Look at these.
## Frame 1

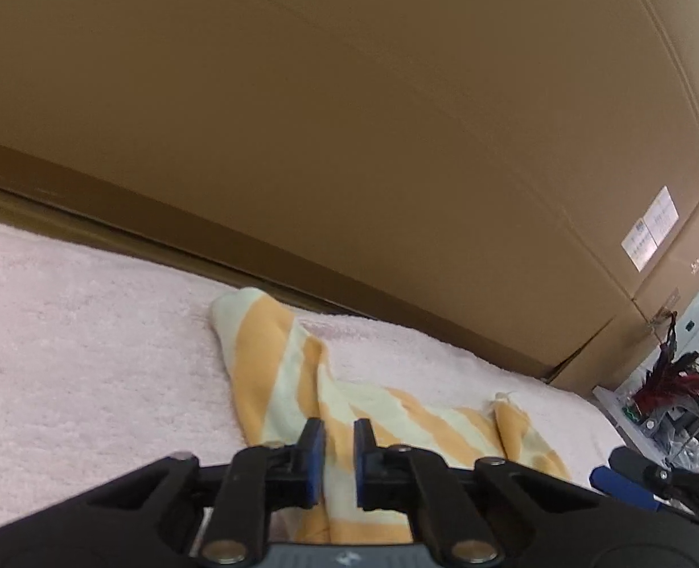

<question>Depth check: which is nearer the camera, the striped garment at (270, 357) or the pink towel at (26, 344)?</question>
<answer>the pink towel</answer>
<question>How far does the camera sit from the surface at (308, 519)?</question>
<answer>~12.1cm</answer>
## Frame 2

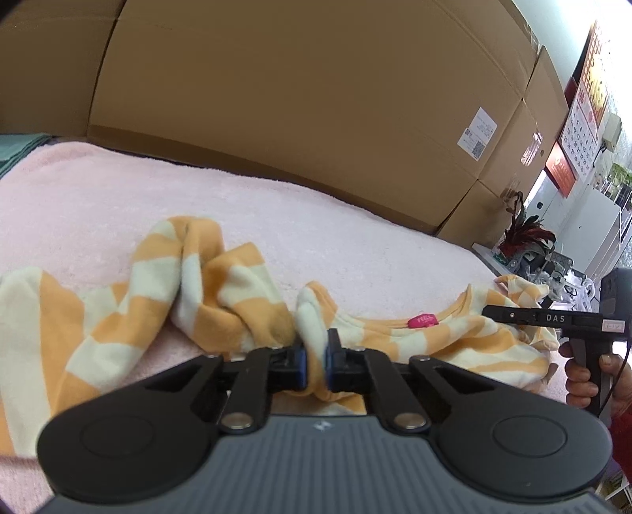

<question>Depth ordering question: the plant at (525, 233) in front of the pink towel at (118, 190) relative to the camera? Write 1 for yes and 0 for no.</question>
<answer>0</answer>
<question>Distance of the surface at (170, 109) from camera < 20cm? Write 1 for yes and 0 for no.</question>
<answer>0</answer>
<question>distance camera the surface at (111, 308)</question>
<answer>~12.3cm</answer>
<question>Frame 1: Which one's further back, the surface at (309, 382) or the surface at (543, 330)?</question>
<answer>the surface at (543, 330)</answer>
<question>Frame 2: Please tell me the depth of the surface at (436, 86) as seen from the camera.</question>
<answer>~38.2cm</answer>
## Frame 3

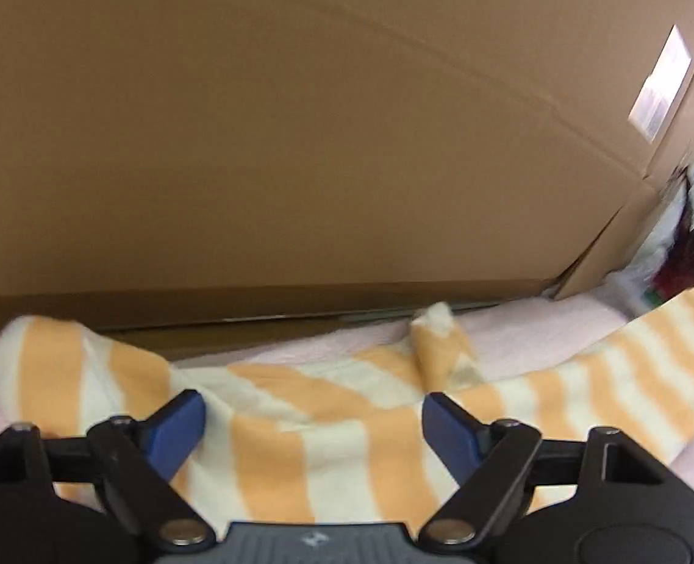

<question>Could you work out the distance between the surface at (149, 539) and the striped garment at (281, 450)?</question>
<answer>~10.8cm</answer>
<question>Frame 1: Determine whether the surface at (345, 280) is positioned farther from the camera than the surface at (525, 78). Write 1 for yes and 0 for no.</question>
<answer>1</answer>
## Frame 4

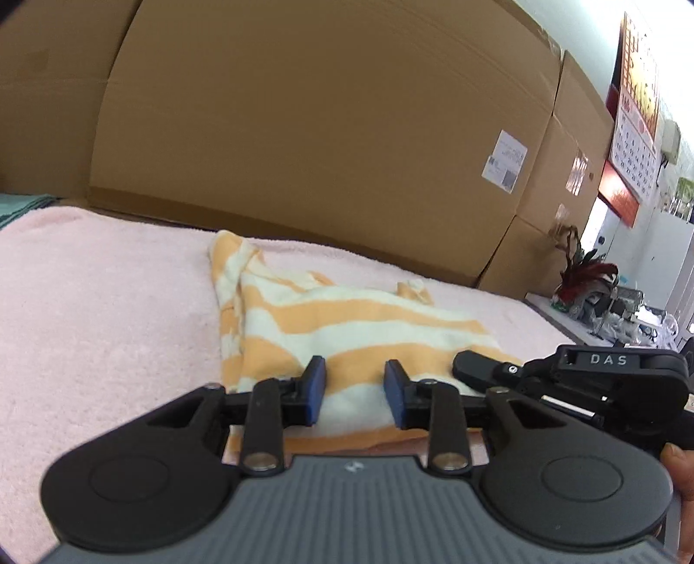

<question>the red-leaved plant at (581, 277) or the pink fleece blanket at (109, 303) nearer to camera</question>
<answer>the pink fleece blanket</answer>
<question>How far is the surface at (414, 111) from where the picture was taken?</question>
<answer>~39.0cm</answer>
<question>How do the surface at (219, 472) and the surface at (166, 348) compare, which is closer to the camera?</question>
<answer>the surface at (219, 472)</answer>
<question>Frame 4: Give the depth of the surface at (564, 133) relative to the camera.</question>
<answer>~48.7cm</answer>
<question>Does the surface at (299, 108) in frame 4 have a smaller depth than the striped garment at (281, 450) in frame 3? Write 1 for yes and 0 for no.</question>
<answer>0</answer>
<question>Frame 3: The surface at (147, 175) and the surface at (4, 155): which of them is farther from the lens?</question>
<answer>the surface at (147, 175)</answer>
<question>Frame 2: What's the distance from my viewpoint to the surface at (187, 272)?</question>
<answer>~14.3cm</answer>
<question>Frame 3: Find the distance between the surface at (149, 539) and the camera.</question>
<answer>~5.7cm</answer>
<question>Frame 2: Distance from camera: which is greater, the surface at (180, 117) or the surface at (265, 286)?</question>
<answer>the surface at (180, 117)</answer>
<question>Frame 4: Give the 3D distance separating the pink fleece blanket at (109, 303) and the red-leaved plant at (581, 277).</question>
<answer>~76.8cm</answer>
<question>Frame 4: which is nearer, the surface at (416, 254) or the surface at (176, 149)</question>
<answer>the surface at (176, 149)</answer>
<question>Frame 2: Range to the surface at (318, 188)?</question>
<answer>~44.9cm</answer>
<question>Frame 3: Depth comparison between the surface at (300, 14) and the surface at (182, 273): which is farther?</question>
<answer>the surface at (182, 273)</answer>
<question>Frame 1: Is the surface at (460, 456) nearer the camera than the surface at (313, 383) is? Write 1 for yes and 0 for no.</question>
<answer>0</answer>
